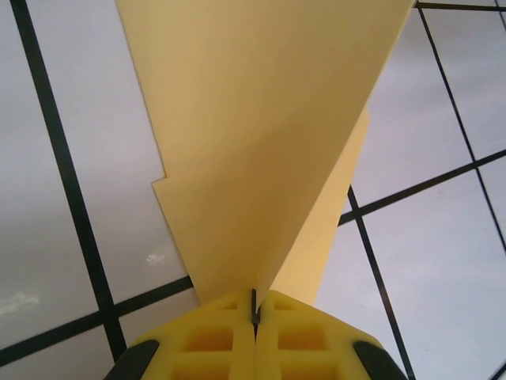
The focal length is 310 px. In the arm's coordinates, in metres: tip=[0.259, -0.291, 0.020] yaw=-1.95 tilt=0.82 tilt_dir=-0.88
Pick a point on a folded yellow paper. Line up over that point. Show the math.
Folded yellow paper: at (261, 142)
Where the gripper would land: (240, 302)
Error right in the picture ≈ 0.004 m
Error up in the picture ≈ 0.054 m
Picture right, in the arm's axes = (cos(yaw), sin(yaw)) = (cos(-1.95), sin(-1.95)) = (-0.370, -0.929)
Picture up, in the arm's axes = (-sin(yaw), cos(yaw)) = (0.929, -0.370)
Move = error right * picture right + error up * picture up = 0.004 * (-0.370, -0.929) + 0.054 * (0.929, -0.370) = (0.049, -0.024) m
Target = tip + move = (0.259, -0.291) + (0.049, -0.024) = (0.308, -0.315) m
Distance to move = sqrt(0.049^2 + (-0.024)^2) = 0.055 m
Lined up before moving (within 0.02 m)? 0.055 >= 0.02, so no
